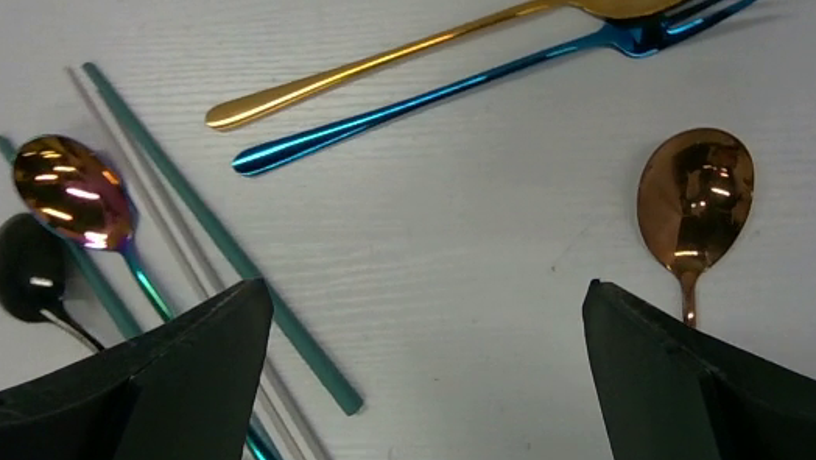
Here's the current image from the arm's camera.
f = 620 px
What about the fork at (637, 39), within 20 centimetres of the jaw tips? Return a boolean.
true
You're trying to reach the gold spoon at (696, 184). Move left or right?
right
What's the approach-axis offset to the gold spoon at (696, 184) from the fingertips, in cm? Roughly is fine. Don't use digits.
six centimetres
